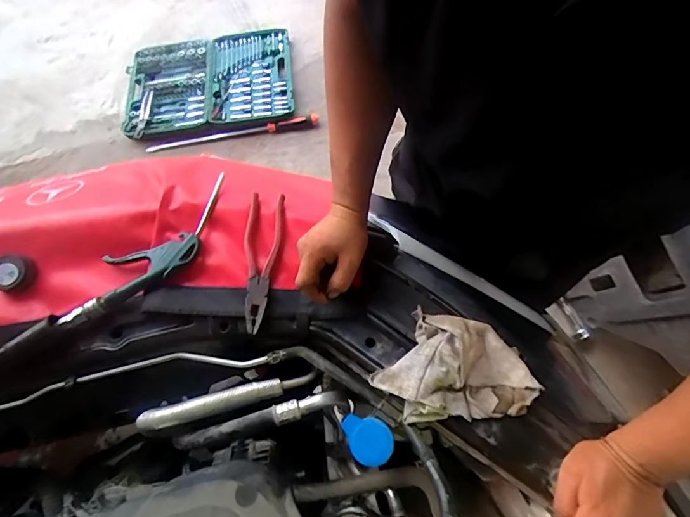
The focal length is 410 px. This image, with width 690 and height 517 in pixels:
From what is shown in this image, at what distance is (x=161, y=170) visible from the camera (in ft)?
2.134

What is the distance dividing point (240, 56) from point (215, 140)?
1.328 feet

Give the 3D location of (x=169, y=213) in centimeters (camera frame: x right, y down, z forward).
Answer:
(-24.8, -6.3, 58.3)

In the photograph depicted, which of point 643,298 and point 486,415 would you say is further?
point 643,298

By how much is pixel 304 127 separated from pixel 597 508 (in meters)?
1.428

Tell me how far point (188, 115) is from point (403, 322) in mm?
1353

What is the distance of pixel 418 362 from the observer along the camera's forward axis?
1.549 ft

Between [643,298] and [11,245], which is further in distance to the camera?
[643,298]

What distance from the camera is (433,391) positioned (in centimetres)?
46.1

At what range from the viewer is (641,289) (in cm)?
114.7

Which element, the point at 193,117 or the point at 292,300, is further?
the point at 193,117

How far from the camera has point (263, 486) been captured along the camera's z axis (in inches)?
17.12

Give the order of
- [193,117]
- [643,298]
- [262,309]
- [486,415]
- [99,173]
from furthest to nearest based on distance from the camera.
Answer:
[193,117], [643,298], [99,173], [262,309], [486,415]

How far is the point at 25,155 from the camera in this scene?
1596 millimetres

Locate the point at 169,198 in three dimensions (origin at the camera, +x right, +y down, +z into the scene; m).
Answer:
(-0.250, -0.085, 0.589)

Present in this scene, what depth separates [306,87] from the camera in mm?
1596

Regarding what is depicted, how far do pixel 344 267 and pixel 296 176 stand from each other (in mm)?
242

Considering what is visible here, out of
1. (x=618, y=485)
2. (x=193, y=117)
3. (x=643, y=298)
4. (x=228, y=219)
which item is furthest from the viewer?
(x=193, y=117)

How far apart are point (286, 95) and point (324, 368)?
1.296m

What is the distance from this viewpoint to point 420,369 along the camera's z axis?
0.467 meters

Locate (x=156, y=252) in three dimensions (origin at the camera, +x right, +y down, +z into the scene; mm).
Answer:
(-258, -8, 565)

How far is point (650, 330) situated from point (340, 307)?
3.367 ft

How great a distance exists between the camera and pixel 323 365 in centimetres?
52.1
